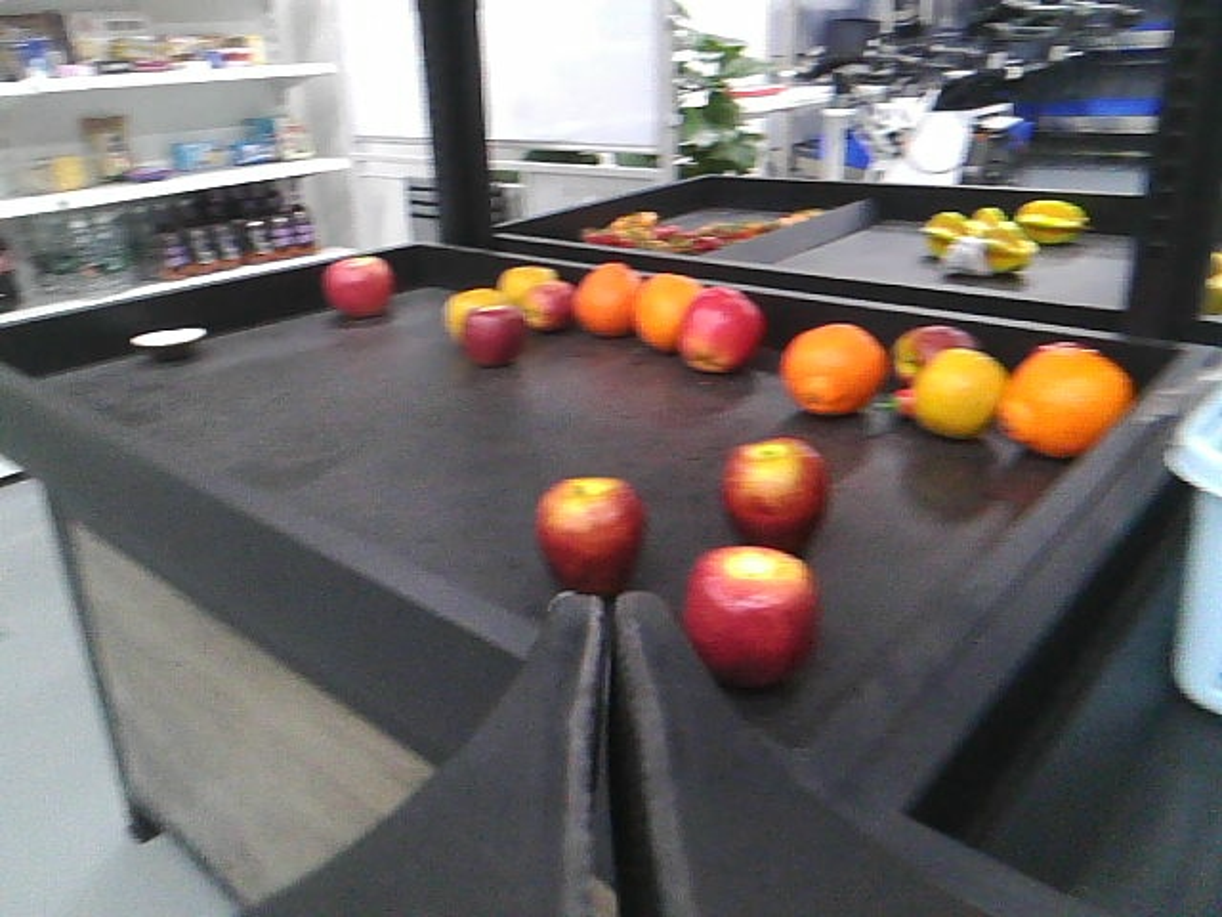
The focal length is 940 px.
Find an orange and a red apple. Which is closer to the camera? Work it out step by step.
Orange: at (833, 367), depth ≈ 89.7 cm
Red apple: at (722, 323), depth ≈ 104.1 cm
Comparison: 89.7 < 104.1
Answer: orange
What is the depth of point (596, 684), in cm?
9.3
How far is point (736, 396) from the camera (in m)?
1.006
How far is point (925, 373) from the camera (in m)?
0.851
